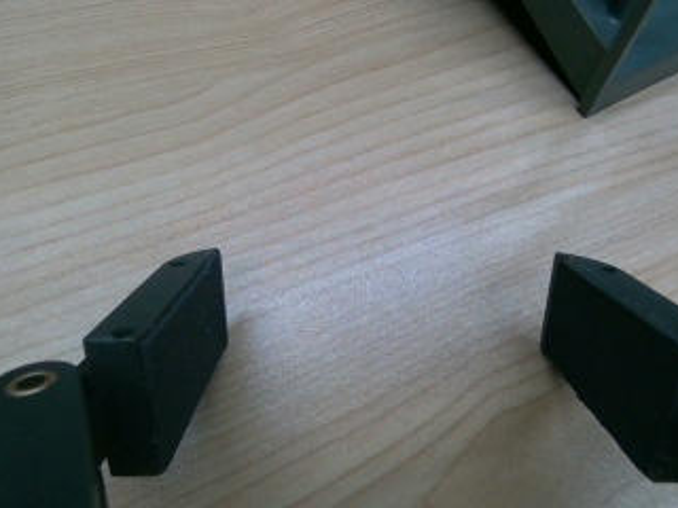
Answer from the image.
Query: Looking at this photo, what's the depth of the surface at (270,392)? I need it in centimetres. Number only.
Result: 10.2
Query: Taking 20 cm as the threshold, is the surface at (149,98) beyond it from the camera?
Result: nope
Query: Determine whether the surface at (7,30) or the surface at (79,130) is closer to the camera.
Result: surface at (79,130)
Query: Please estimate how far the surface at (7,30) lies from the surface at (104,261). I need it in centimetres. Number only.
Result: 10.7
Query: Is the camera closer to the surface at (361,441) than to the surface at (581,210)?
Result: yep
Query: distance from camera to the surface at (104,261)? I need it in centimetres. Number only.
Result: 11.7
